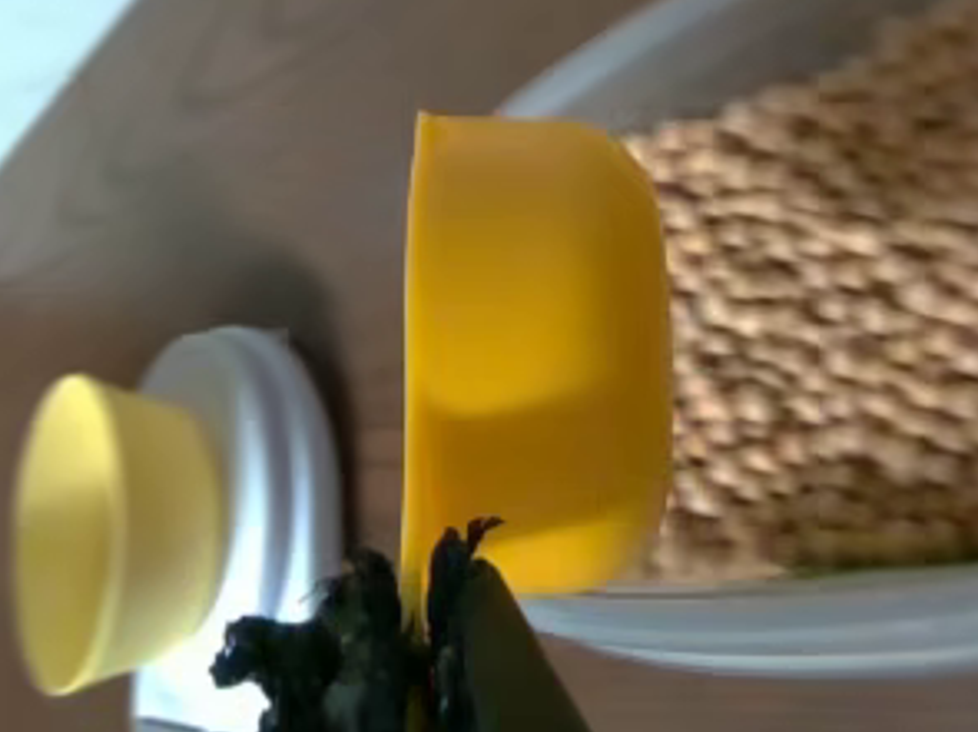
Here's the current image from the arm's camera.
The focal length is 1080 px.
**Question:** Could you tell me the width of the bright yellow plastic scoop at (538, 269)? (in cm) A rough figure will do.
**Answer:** 3 cm

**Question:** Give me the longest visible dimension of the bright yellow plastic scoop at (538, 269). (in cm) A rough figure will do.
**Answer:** 6 cm

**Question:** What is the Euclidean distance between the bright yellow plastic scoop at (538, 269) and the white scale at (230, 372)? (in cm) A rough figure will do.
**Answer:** 30 cm

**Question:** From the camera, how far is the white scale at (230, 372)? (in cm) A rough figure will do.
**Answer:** 41 cm

